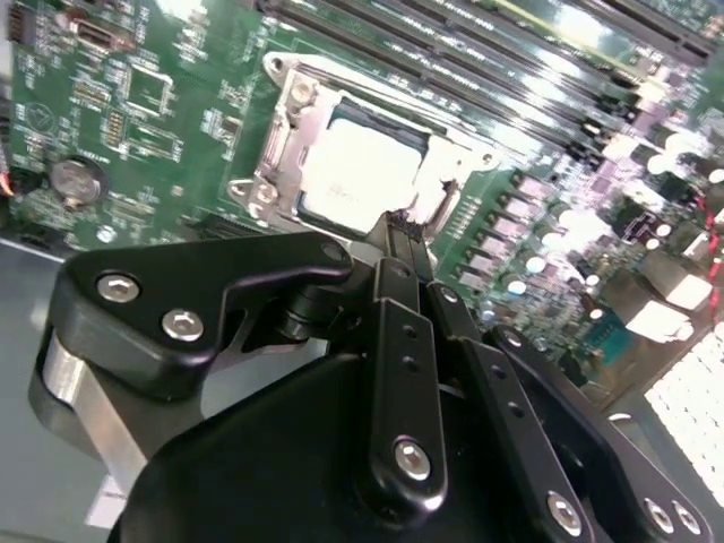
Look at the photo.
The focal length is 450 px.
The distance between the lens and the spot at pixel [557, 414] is 10.1 cm.
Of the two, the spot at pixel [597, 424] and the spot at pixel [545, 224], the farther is the spot at pixel [545, 224].
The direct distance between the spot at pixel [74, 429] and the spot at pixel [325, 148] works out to 13.5 cm.
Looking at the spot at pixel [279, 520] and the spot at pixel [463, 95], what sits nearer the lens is the spot at pixel [279, 520].
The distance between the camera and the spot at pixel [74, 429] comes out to 7.8 cm.
